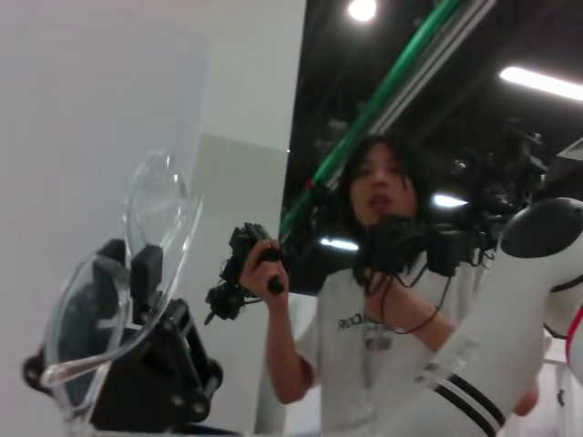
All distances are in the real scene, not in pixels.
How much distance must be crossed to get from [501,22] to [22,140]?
3.56 meters

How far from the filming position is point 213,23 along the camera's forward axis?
7.177 ft

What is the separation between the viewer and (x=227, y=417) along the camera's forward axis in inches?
67.90

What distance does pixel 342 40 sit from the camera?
4.07 m

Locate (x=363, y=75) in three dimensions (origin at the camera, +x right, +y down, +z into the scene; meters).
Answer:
(0.613, -1.145, 4.355)

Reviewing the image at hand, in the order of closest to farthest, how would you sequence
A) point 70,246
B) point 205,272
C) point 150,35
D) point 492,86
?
1. point 70,246
2. point 150,35
3. point 205,272
4. point 492,86

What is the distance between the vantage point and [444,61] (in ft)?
10.59

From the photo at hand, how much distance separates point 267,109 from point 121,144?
134.1cm

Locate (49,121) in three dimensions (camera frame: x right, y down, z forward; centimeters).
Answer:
(-33.3, -14.1, 79.1)

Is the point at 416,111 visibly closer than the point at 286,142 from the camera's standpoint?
No

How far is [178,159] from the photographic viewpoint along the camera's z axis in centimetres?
82.9

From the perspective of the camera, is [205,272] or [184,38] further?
[205,272]

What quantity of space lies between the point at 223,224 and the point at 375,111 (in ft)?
7.21

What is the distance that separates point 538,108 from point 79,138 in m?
4.25

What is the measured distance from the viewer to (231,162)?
1.98 meters

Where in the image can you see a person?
(383, 301)

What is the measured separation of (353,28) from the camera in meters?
3.94

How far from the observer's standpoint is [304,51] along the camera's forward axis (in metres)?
4.24

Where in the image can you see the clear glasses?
(89, 319)
